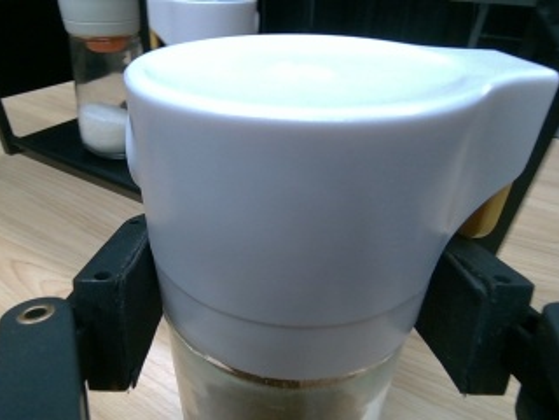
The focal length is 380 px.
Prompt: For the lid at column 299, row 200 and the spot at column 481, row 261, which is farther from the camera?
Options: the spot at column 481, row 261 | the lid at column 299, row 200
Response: the spot at column 481, row 261

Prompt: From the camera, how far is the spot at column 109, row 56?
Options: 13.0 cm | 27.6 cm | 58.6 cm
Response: 27.6 cm

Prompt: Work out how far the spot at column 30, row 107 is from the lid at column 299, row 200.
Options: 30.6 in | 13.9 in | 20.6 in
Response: 20.6 in

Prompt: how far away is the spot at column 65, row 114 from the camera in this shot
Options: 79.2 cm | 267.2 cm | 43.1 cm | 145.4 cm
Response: 43.1 cm

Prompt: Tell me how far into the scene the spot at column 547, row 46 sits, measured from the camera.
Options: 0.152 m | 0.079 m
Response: 0.152 m

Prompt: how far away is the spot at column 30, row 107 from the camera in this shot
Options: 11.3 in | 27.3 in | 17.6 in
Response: 17.6 in

